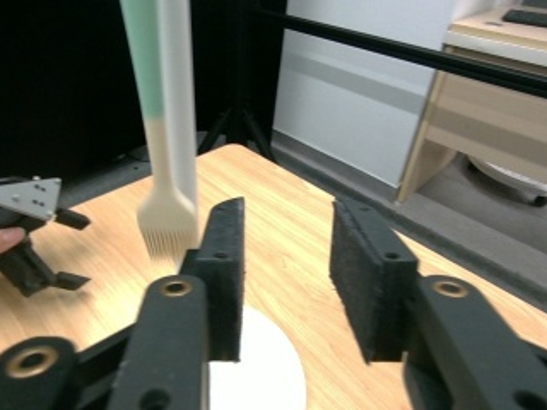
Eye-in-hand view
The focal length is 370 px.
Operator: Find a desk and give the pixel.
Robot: column 529, row 111
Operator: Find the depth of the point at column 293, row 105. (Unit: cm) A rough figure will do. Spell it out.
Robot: One hundred seventy-nine centimetres.
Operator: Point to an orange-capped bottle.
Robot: No orange-capped bottle in this image.
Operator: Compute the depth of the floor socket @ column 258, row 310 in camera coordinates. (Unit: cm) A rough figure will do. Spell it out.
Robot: No floor socket in view.
